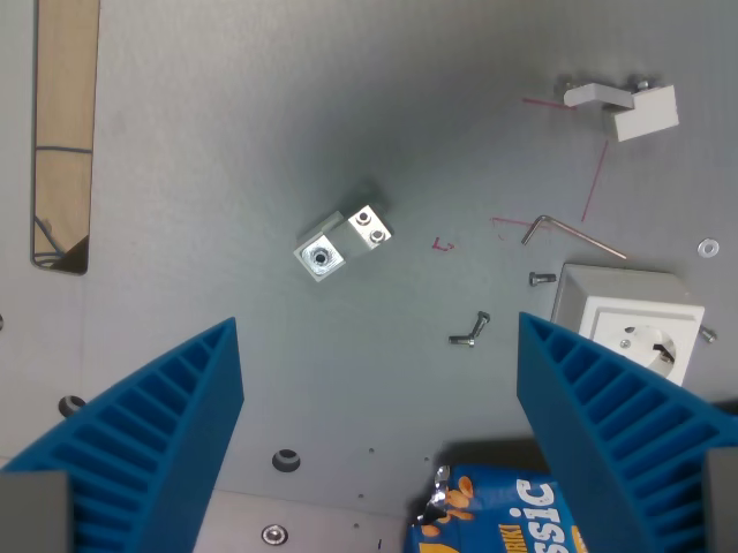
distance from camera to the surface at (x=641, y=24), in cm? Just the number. 30.6
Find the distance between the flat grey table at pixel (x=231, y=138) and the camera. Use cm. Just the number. 32.3
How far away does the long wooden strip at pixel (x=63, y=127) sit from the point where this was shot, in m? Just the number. 0.319
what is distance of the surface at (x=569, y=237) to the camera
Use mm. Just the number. 345
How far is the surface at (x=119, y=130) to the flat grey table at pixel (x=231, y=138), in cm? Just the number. 5.0
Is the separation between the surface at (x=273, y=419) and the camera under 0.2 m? No
